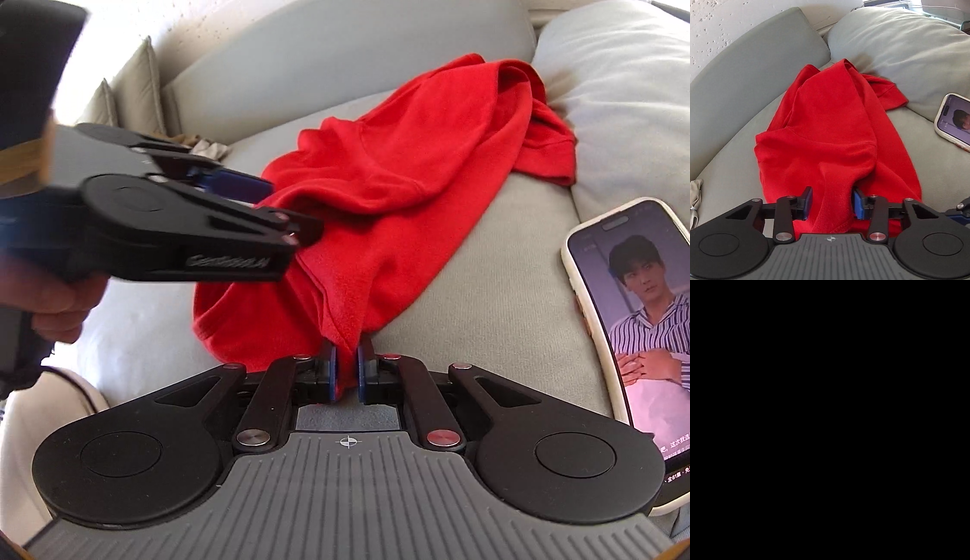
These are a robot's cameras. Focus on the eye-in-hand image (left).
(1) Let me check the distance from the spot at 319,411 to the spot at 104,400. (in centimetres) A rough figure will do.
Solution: 22 cm
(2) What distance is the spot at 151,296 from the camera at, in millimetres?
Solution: 293 mm
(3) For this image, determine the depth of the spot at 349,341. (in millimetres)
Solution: 123 mm
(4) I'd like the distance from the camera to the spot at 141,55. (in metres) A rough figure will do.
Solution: 0.61 m
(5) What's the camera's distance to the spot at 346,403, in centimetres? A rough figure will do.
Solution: 14 cm
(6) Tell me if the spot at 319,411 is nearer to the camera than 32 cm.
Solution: yes
